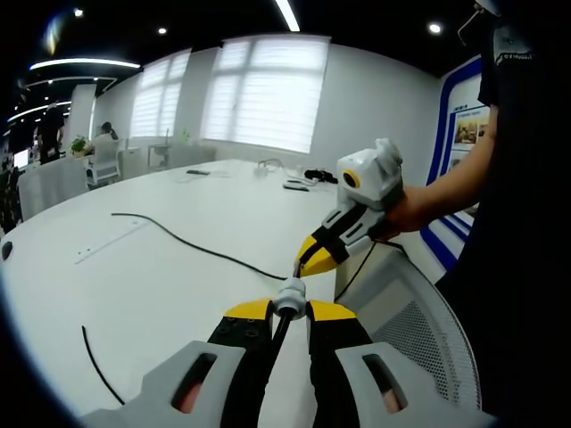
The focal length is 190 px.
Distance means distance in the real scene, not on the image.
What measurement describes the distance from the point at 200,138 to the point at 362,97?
2.505 m

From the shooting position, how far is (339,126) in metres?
2.065

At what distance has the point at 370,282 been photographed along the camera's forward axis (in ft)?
0.987

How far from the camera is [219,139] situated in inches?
103.05

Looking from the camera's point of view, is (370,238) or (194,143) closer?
(370,238)

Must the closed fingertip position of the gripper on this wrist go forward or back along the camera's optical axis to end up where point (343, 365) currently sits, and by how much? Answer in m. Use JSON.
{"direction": "back", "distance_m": 0.066}

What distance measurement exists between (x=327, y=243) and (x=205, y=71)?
3509 millimetres

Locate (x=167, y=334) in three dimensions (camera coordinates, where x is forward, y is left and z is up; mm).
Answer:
(208, 189, -185)

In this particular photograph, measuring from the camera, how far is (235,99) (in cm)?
235.1

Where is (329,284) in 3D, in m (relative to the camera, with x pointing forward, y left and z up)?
(0.411, -0.097, -0.158)

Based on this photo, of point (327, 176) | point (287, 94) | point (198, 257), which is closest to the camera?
point (198, 257)

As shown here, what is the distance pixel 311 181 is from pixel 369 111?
1294 millimetres

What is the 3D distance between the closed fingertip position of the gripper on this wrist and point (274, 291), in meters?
0.270

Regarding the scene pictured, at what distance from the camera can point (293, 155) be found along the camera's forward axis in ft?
7.840

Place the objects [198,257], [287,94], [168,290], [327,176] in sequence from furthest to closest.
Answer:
[287,94] → [327,176] → [198,257] → [168,290]

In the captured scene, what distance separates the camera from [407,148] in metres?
1.861

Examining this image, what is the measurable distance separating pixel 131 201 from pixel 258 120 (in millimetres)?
2227

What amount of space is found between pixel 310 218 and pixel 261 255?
36.2 centimetres

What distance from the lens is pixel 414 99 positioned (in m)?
1.614

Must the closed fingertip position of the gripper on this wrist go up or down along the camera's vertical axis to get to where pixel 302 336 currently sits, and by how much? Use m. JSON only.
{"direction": "down", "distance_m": 0.143}

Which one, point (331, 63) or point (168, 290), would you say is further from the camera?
point (331, 63)

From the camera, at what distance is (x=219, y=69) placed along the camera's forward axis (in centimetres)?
221.4

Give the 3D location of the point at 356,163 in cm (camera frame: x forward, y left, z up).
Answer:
(21.0, -8.2, 6.4)

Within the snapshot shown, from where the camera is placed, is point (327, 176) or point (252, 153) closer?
point (327, 176)

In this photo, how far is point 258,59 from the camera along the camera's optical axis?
80.30 inches

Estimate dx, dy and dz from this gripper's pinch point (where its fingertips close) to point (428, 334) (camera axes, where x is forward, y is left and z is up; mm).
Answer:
(37, -174, -90)

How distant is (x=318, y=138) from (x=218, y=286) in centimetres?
222.9
